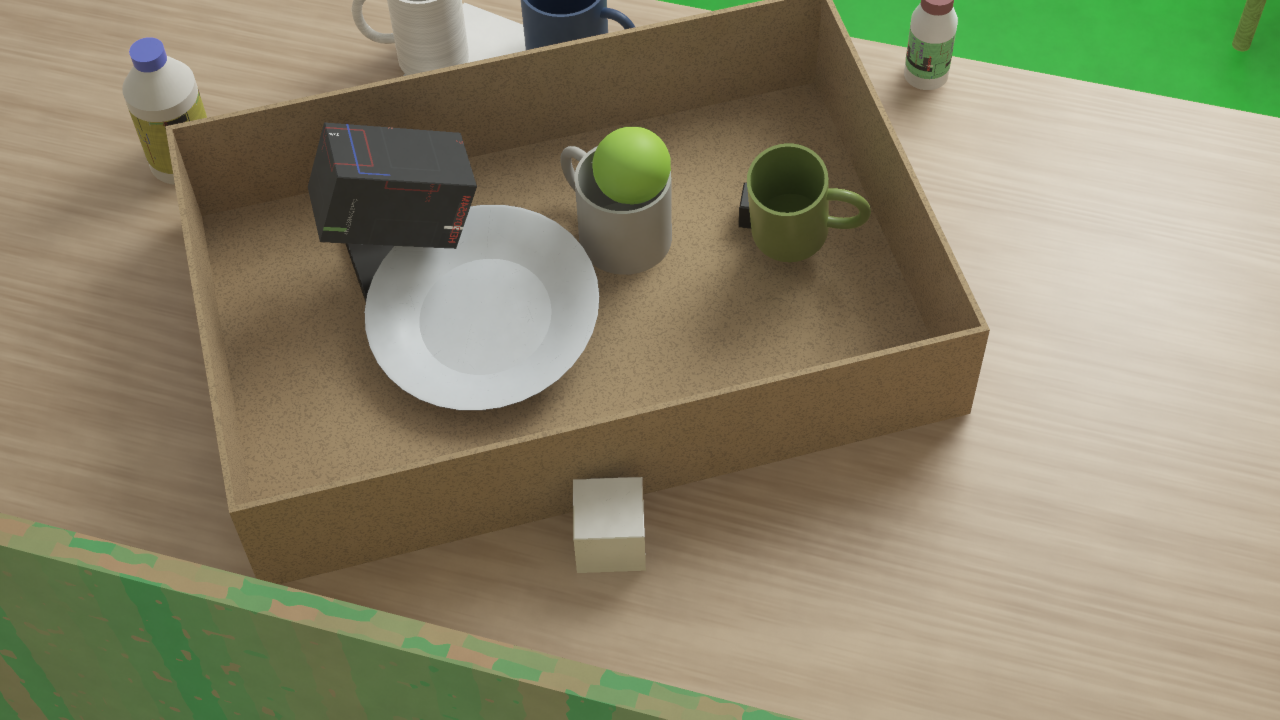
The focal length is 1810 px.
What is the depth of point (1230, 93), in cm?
280.0
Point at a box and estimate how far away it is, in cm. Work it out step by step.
Pixel: (390, 186)
Endpoints: (309, 181), (474, 193)
Span in pixels = sqrt((474 - 309)**2 + (193 - 181)**2) = 165 px
True span ~ 14.0 cm
Distance = focal length * true span / span in pixels = 1810 * 14.0 / 165 = 153.6 cm
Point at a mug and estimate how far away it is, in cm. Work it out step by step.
Pixel: (794, 190)
Endpoints: (767, 149), (823, 242)
Span in pixels = sqrt((823 - 767)**2 + (242 - 149)**2) = 109 px
True span ~ 9.7 cm
Distance = focal length * true span / span in pixels = 1810 * 9.7 / 109 = 161.1 cm
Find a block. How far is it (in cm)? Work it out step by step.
Pixel: (609, 524)
Endpoints: (607, 478), (610, 571)
Span in pixels = sqrt((610 - 607)**2 + (571 - 478)**2) = 93 px
True span ~ 7.4 cm
Distance = focal length * true span / span in pixels = 1810 * 7.4 / 93 = 144.0 cm
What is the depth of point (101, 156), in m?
1.71
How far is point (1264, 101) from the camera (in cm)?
278.9
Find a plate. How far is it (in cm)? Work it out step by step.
Pixel: (484, 311)
Endpoints: (379, 364), (587, 256)
Span in pixels = sqrt((587 - 379)**2 + (364 - 256)**2) = 234 px
True span ~ 20.1 cm
Distance = focal length * true span / span in pixels = 1810 * 20.1 / 234 = 155.5 cm
